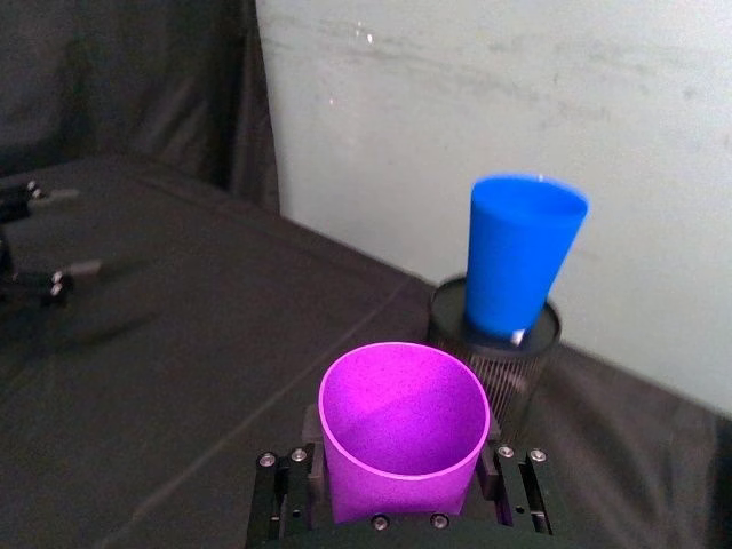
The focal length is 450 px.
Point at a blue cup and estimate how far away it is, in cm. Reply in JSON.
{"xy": [504, 262], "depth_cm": 24.3}
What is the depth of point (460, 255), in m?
0.78
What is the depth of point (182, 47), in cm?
73.7
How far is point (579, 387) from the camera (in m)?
0.37
